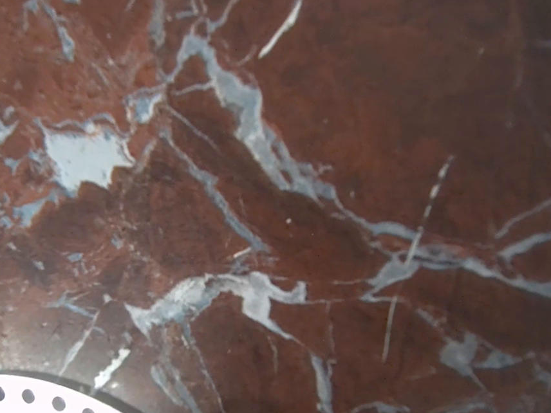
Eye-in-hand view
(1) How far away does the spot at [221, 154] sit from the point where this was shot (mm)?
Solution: 102 millimeters
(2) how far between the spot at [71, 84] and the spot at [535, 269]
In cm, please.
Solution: 11.2 centimeters
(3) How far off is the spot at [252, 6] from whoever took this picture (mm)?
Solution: 104 millimeters
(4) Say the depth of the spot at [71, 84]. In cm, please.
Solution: 10.1 centimeters
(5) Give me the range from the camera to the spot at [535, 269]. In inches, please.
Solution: 4.1 inches
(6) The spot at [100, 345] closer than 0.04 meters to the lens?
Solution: No
